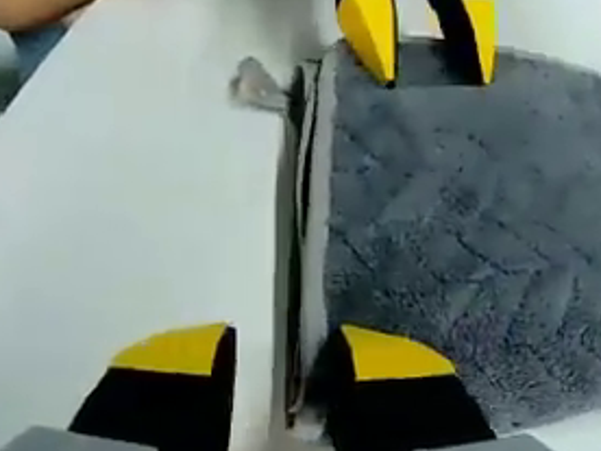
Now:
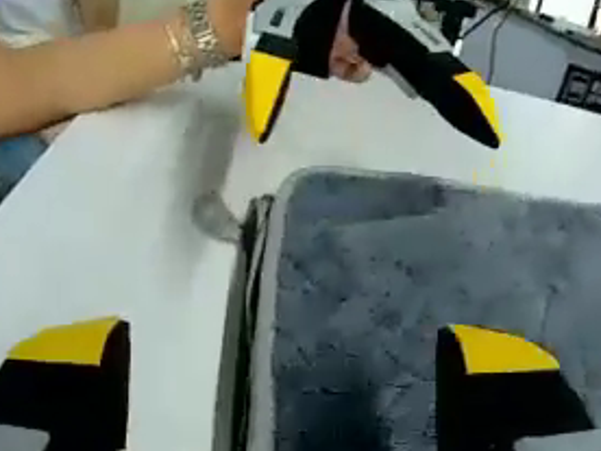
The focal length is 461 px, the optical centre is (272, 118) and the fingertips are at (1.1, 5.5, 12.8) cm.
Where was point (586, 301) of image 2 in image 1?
out of view
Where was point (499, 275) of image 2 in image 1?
[570, 155]
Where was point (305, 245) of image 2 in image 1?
[361, 114]
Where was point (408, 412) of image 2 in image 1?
[487, 314]
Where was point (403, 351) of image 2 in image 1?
[480, 239]
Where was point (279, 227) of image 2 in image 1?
[330, 96]
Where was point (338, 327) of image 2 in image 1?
[402, 214]
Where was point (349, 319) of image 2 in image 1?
[416, 200]
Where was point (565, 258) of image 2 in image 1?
out of view
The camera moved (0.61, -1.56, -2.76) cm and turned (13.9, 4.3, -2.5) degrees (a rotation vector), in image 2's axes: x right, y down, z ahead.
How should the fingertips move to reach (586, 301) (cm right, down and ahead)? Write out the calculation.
In image 1: out of view, so can't triangulate
Depth by eye ≈ 19.6 cm
Right of the camera ≈ 17.4 cm
Down from the camera ≈ 10.1 cm
From the fingertips = (right, down, depth) - fingertips = (17.4, 10.1, 19.6) - (1.1, 5.5, 12.8) = (16.3, 4.6, 6.8) cm
Between the fingers? no
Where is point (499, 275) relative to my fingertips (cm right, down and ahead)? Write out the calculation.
In image 1: (570, 155)
Lens distortion: too large to triangulate
Depth by eye ≈ 21.2 cm
Right of the camera ≈ 12.0 cm
Down from the camera ≈ 8.3 cm
From the fingertips = (right, down, depth) - fingertips = (12.0, 8.3, 21.2) - (1.1, 5.5, 12.8) = (10.9, 2.8, 8.4) cm
Between the fingers? no
